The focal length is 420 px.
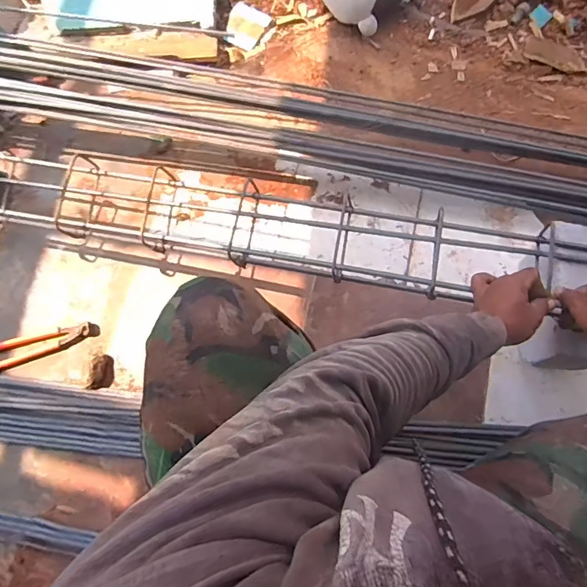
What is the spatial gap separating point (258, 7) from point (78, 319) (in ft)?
3.109

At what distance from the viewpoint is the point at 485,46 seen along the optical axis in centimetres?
100.3

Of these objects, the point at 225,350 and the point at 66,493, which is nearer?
the point at 225,350

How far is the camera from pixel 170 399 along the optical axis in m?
0.389

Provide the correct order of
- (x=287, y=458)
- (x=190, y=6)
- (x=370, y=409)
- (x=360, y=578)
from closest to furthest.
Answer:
1. (x=360, y=578)
2. (x=287, y=458)
3. (x=370, y=409)
4. (x=190, y=6)

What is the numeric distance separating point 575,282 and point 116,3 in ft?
4.335

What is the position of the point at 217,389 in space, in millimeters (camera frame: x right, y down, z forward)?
(-62, 83, 384)

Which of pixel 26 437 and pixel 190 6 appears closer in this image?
pixel 26 437

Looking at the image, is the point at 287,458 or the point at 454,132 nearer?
the point at 287,458

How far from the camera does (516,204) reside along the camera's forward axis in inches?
34.38

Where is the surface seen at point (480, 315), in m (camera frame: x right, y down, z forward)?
(0.251, 0.029, 0.525)

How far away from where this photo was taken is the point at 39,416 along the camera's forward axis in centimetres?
95.2

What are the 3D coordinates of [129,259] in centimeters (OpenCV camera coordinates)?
(-36.3, -8.3, 101.5)

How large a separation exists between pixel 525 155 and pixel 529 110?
14.5 cm

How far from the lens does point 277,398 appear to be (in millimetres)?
323

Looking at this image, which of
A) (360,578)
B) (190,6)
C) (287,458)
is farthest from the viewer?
(190,6)

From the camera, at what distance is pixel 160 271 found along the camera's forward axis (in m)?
0.998

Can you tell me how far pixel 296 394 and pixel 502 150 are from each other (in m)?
0.887

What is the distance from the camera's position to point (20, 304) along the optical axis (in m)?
1.056

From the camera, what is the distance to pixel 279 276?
949 mm

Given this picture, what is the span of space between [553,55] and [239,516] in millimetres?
1249

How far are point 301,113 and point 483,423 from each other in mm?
776

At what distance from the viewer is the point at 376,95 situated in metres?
1.036
